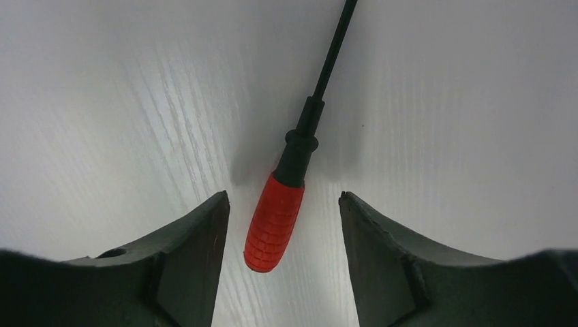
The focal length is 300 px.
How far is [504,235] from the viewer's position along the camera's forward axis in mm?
193

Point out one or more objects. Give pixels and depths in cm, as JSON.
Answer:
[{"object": "screwdriver", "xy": [286, 197], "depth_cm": 15.2}]

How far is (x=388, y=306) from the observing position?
3.06 inches

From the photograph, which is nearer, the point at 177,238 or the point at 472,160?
the point at 177,238

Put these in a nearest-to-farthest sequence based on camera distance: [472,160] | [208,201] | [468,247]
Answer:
[208,201]
[472,160]
[468,247]

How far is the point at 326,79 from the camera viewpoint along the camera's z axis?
14.0 centimetres

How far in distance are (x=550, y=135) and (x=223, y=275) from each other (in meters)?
0.214

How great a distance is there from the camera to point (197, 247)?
0.096 m

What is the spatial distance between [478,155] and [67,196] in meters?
0.235

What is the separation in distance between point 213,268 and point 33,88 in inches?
4.83

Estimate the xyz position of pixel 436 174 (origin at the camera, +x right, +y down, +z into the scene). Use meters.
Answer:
(0.087, 0.005, 0.170)

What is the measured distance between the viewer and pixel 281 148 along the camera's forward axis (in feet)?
0.520

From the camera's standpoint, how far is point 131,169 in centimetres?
16.1

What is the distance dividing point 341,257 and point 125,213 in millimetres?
139

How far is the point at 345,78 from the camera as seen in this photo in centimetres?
14.4

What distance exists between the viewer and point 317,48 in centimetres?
13.7

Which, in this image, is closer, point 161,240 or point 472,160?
point 161,240

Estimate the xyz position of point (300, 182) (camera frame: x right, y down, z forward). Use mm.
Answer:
(7, 9, 153)
